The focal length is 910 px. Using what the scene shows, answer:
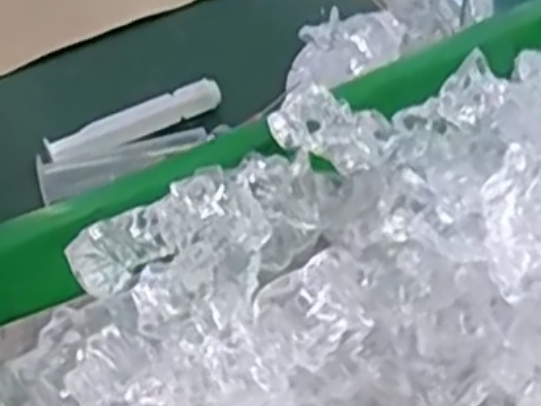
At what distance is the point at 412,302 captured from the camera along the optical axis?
364mm

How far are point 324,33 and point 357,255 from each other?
178mm

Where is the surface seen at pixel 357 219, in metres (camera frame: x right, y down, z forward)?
(0.036, 0.007, 0.386)

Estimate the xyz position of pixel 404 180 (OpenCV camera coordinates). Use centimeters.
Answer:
(5.3, -0.9, 36.1)

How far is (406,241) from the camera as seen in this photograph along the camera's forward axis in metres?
0.36

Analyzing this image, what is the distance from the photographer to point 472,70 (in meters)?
0.37

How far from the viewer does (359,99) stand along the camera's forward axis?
0.40m

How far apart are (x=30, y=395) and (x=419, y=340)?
0.503 feet

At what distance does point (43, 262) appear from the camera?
0.37 m

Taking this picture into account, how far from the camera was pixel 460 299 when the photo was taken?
35.9 cm

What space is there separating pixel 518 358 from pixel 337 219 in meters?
0.09

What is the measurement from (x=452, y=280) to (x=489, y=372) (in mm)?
36

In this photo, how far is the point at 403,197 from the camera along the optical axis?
0.36 metres

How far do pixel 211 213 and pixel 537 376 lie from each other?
137 millimetres

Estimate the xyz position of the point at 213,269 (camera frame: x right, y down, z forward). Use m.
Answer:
(-0.023, 0.026, 0.359)

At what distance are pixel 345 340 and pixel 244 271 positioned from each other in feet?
0.15

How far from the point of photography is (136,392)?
1.076 ft

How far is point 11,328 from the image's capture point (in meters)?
0.38
